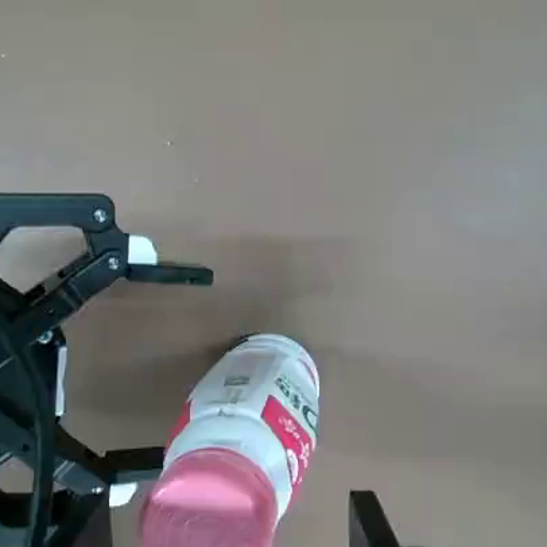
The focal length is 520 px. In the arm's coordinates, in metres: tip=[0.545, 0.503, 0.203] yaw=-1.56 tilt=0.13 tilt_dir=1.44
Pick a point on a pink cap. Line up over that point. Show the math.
Pink cap: at (205, 524)
Going straight down, the gripper lands at: (233, 504)
Error right in the image ≈ -0.006 m
Error up in the image ≈ -0.002 m
Image right, in the arm's axes = (cos(yaw), sin(yaw)) = (cos(-1.56), sin(-1.56)) = (0.011, -1.000)
Image up, in the arm's axes = (-sin(yaw), cos(yaw)) = (1.000, 0.011)
Move = error right × image right + error up × image up = -0.006 × (0.011, -1.000) + (-0.002) × (1.000, 0.011) = (-0.002, 0.006) m
Target = tip + move = (0.545, 0.503) + (-0.002, 0.006) = (0.543, 0.509) m
Distance to move = √((-0.002)² + 0.006²) = 0.006 m
Lined up before moving (within 0.02 m)? 0.006 < 0.02, so yes
